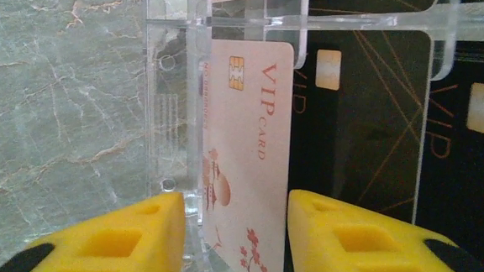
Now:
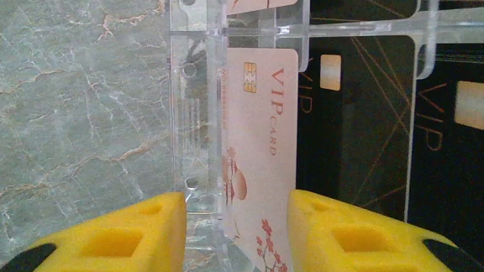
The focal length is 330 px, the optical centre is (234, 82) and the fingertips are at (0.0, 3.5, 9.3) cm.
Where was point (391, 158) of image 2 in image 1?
[397, 166]
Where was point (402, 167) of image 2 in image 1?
[410, 176]
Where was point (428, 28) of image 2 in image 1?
[448, 23]
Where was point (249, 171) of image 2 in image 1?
[234, 175]
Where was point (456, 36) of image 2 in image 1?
[481, 33]
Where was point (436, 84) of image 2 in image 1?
[446, 85]
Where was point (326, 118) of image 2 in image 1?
[322, 120]
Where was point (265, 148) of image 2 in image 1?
[252, 151]
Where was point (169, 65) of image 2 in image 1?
[145, 58]
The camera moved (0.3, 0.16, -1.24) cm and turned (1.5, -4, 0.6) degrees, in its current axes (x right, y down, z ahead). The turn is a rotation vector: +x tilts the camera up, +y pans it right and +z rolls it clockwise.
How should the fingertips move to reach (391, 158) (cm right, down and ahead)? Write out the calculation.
Match in image 1: (397, 166)
Lens distortion: small
Corrected for the turn = (397, 166) rotated by (-1.5, 4, -0.6) degrees = (429, 177)
Parallax in x = 429 − 391 = 38 px
Pixels from centre = 429 − 234 = 195 px
Depth = (focal length × move right − pixels from centre × move ahead) / parallax = (330 × 0.3 − 195 × (-1.24)) / 38 = (99 − (-241.8)) / 38 = 340.8 / 38 = 9.0 cm
Right of the camera = (x − centre x) × depth / focal length = (391 − 234) × 9.0 / 330 = 4.3 cm
Down from the camera = (y − centre y) × depth / focal length = (158 − 82) × 9.0 / 330 = 2.1 cm
From the fingertips = (right, down, depth) − fingertips = (4.3, 2.1, 9.0) − (0.0, 3.5, 9.3) = (4.3, -1.4, -0.3) cm
Is that point where the fingertips would close? maybe
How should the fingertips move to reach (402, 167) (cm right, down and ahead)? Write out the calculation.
Match in image 1: (410, 176)
Lens distortion: small
Corrected for the turn = (410, 176) rotated by (-1.5, 4, -0.6) degrees = (443, 187)
Parallax in x = 443 − 402 = 41 px
Pixels from centre = 443 − 234 = 209 px
Depth = (focal length × move right − pixels from centre × move ahead) / parallax = (330 × 0.3 − 209 × (-1.24)) / 41 = (99 − (-259.16)) / 41 = 358.16 / 41 = 8.7 cm
Right of the camera = (x − centre x) × depth / focal length = (402 − 234) × 8.7 / 330 = 4.4 cm
Down from the camera = (y − centre y) × depth / focal length = (167 − 82) × 8.7 / 330 = 2.2 cm
From the fingertips = (right, down, depth) − fingertips = (4.4, 2.2, 8.7) − (0.0, 3.5, 9.3) = (4.4, -1.3, -0.6) cm
Is that point where the fingertips would close? maybe
